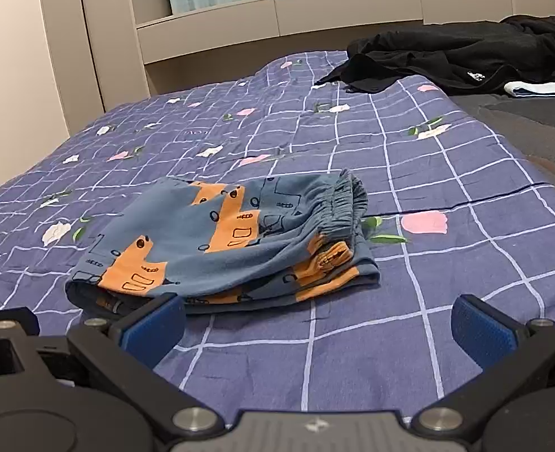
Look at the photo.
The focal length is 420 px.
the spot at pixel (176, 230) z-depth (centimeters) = 34.9
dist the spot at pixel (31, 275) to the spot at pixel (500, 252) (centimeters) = 45.8
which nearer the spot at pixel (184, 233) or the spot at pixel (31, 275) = spot at pixel (184, 233)
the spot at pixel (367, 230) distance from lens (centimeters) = 34.4
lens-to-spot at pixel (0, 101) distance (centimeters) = 156.8
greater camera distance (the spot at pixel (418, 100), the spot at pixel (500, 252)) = spot at pixel (418, 100)
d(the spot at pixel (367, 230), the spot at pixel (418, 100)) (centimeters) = 39.3
